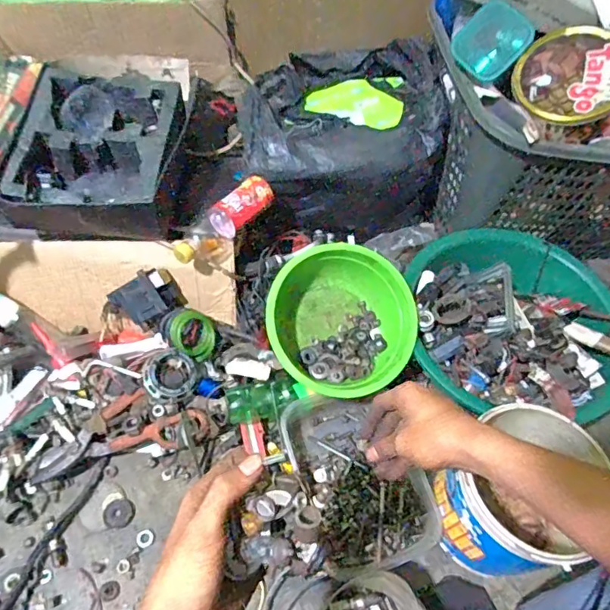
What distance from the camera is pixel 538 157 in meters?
0.720

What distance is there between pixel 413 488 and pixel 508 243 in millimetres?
463

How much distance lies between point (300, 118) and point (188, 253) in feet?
1.103

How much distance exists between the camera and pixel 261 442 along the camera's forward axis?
29.61 inches

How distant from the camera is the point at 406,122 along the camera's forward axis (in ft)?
2.834

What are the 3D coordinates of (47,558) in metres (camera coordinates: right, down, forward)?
(-0.348, 0.341, 0.665)

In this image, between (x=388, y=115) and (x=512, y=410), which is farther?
(x=388, y=115)

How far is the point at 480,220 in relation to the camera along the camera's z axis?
0.879m

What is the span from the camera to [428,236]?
3.063 ft

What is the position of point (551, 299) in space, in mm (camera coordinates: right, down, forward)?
(425, -10, 850)

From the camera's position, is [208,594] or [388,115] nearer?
[208,594]

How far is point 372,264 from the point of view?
2.501ft

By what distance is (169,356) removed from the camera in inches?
29.47

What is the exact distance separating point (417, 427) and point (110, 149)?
60.7 cm

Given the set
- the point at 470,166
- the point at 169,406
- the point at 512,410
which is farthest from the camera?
the point at 470,166

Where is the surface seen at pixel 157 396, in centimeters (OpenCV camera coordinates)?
(-21.6, 13.5, 72.2)

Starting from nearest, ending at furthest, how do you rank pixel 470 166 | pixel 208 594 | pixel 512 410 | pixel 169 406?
pixel 208 594 → pixel 512 410 → pixel 169 406 → pixel 470 166

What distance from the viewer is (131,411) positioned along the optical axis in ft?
2.397

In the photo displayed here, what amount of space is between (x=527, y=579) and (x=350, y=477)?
0.263 metres

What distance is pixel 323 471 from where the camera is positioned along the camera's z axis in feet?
2.362

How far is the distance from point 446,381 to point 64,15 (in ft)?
2.934

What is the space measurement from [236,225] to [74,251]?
0.832 ft
